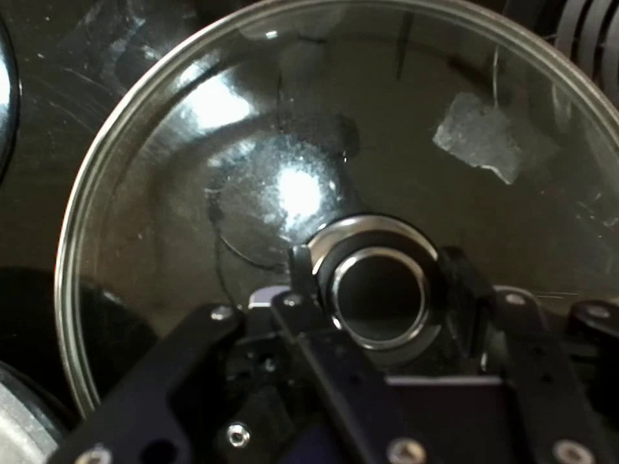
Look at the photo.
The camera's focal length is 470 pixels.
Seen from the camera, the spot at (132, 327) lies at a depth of 0.219 meters.
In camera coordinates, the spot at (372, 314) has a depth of 0.162 meters.
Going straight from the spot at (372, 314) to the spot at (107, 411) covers 0.097 meters.
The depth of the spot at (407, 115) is 0.227 meters.
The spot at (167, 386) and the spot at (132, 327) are 0.141 meters apart.
